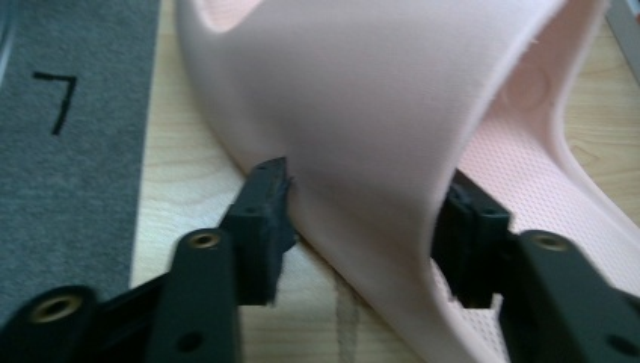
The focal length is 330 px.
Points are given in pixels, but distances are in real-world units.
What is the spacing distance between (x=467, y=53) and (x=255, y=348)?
108 mm

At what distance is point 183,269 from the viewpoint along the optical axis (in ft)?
0.200

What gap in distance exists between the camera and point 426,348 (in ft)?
0.374

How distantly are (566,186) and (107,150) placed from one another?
0.980 metres

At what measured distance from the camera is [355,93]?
7.7 cm

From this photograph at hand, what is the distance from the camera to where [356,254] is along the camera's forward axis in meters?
0.095

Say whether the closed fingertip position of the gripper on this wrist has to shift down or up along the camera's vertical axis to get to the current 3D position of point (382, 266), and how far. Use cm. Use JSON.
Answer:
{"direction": "down", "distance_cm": 2.2}

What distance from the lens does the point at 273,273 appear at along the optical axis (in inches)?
3.07

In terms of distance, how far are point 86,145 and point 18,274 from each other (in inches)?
13.14

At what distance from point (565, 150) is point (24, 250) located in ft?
3.350

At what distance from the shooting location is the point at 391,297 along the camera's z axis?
0.098m

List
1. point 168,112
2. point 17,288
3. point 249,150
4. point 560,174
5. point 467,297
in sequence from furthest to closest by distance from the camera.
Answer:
point 17,288, point 560,174, point 168,112, point 249,150, point 467,297

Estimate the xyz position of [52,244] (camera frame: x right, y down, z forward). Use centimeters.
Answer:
(-63.7, 14.8, 77.1)

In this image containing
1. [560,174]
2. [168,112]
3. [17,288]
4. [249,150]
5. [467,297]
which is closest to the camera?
[467,297]

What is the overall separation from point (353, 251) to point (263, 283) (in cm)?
3.1

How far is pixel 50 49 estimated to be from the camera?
935 millimetres

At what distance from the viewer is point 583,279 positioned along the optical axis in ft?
0.194

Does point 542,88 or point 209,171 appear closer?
point 209,171

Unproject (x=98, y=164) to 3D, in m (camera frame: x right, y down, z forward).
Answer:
(-0.574, -0.046, 0.844)

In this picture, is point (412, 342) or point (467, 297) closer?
point (467, 297)

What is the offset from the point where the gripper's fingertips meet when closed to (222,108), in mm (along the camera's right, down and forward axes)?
(-48, -31, 16)

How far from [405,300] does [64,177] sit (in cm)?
99.3

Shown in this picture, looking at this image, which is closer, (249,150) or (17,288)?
(249,150)

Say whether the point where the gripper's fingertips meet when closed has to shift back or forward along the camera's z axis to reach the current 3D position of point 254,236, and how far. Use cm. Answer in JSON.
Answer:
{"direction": "back", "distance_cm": 4.0}

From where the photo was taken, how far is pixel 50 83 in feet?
2.957

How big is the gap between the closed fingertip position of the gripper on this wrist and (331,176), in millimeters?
26

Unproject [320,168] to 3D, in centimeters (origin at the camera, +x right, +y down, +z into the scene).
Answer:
(0.0, -0.4, 8.8)
